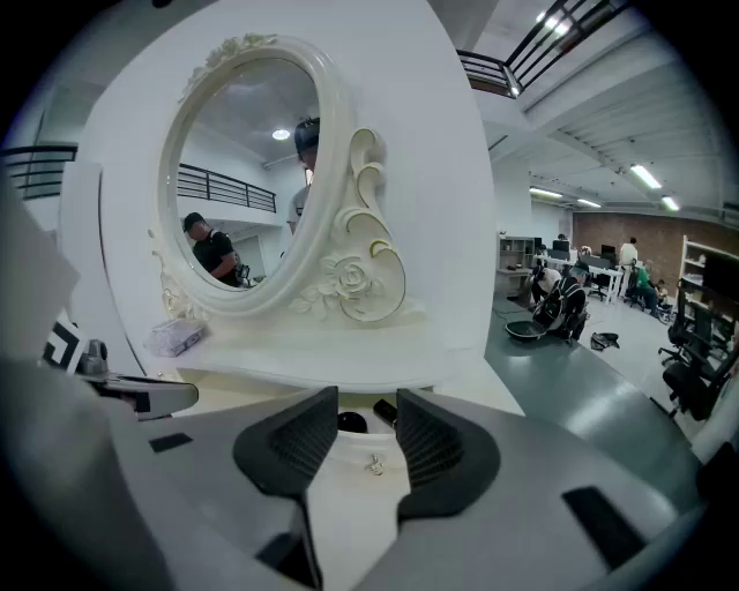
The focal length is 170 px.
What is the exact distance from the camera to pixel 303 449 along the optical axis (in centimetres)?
7.0

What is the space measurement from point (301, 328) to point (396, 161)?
0.336m

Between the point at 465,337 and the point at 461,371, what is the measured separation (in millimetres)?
77

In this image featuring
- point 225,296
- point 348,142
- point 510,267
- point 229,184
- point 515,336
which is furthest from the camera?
point 229,184

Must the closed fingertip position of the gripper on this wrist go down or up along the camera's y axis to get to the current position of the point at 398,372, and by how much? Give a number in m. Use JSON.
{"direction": "down", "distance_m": 0.030}

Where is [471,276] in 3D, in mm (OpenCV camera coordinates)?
(191, -50, 299)

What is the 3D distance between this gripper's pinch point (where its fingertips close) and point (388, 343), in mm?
160

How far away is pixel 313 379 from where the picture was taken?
199mm

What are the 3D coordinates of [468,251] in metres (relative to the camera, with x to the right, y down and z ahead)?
(0.177, -0.094, 0.284)

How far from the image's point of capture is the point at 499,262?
2.689 metres

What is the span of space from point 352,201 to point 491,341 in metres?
1.921

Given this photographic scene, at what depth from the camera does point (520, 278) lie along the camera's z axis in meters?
2.654

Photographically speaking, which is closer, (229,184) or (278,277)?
(278,277)

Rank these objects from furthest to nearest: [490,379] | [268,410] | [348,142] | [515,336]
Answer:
[515,336] → [490,379] → [348,142] → [268,410]

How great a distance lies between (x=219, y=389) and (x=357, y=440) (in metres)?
0.358

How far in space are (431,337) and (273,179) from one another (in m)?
6.107

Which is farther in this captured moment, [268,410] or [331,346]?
[331,346]

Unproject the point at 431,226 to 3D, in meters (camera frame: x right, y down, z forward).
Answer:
(0.102, -0.126, 0.267)

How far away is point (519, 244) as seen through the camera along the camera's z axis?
101.30 inches

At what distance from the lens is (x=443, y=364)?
200mm

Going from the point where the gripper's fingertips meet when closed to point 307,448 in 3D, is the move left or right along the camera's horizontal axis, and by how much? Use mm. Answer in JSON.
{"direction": "left", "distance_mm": 26}

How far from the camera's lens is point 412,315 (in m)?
0.290

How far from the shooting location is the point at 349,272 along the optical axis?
0.260 meters

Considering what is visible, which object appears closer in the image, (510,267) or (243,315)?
(243,315)

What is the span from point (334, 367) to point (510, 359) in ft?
5.607

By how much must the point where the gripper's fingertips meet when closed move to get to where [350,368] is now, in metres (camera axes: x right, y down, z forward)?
(-0.018, 0.031, 0.108)

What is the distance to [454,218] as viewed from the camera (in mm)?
265
